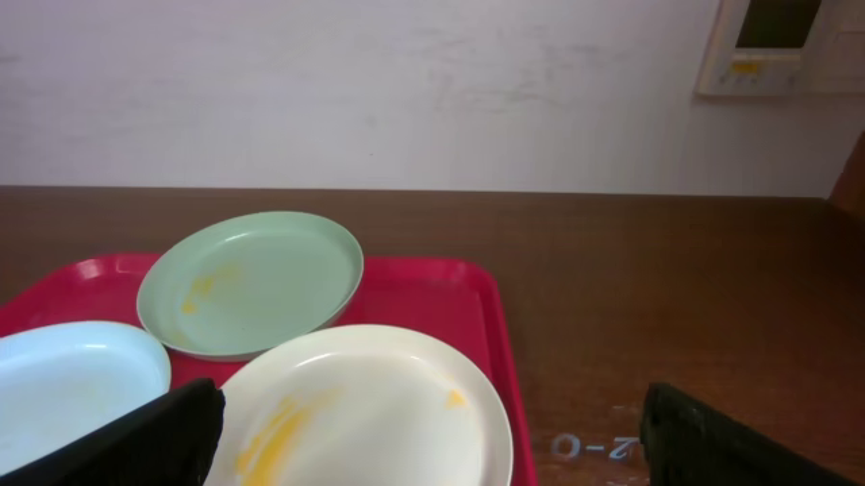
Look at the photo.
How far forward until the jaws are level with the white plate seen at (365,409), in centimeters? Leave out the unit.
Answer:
14.6
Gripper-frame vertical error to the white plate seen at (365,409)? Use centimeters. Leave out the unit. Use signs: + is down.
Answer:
15.2
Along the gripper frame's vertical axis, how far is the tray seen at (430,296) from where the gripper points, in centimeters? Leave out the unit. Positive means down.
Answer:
14.3
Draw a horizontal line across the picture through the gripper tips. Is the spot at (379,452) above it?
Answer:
no
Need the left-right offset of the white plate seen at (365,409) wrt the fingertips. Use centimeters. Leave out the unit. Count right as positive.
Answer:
-4.3
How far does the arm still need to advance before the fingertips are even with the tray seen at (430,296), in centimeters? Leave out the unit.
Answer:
27.5
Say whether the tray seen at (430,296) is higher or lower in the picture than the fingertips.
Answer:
higher
